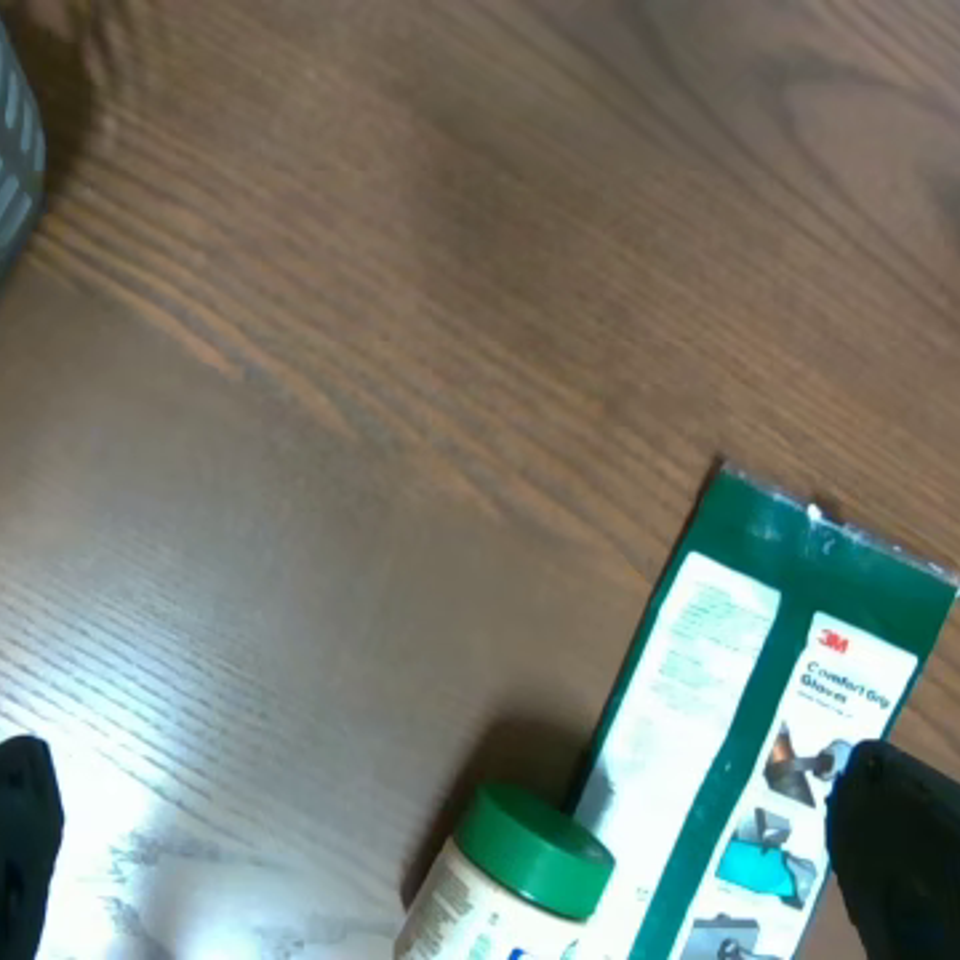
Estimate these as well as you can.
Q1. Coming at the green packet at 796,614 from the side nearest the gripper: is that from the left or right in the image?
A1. left

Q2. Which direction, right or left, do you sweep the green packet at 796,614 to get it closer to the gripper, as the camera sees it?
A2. left

